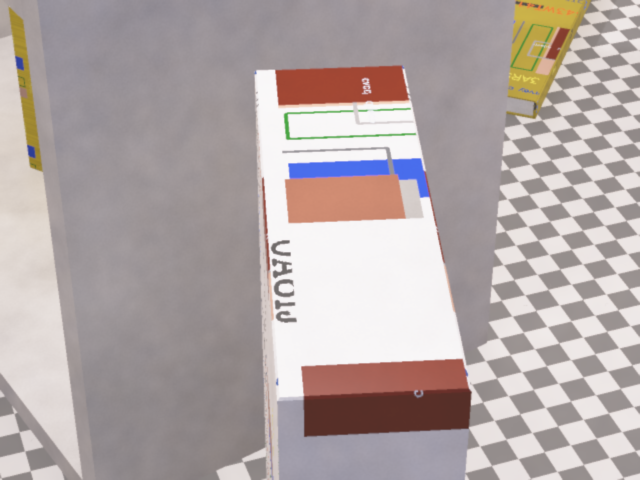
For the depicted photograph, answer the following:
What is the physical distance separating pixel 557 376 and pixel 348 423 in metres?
0.429

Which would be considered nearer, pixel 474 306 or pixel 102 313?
pixel 102 313

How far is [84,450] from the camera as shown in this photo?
79.5 centimetres

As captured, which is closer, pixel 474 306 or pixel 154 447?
pixel 154 447

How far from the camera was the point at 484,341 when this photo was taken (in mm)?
925

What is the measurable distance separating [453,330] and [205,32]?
0.762 ft

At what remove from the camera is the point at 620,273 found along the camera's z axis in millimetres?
978

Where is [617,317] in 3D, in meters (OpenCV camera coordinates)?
(0.175, 0.046, 0.945)

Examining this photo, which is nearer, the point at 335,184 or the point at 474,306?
the point at 335,184

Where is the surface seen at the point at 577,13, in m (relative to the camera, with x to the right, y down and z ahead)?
(0.193, -0.169, 1.200)

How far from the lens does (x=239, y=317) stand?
0.795m

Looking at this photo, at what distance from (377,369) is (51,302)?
467 mm

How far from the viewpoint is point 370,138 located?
1.961 ft

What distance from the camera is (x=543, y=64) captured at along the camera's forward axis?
1143 mm

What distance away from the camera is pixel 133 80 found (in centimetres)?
68.0

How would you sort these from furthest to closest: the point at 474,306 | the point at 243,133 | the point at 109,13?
the point at 474,306 > the point at 243,133 > the point at 109,13

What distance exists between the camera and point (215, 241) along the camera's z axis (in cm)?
75.8

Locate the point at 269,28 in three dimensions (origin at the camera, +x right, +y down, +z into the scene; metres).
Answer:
(-0.022, -0.093, 0.709)

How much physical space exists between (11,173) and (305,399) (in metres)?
0.586

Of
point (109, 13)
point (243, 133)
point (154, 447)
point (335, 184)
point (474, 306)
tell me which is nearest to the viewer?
point (335, 184)

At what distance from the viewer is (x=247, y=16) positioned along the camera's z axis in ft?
2.289

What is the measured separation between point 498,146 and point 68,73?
0.269 m

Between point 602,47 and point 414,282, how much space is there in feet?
2.299
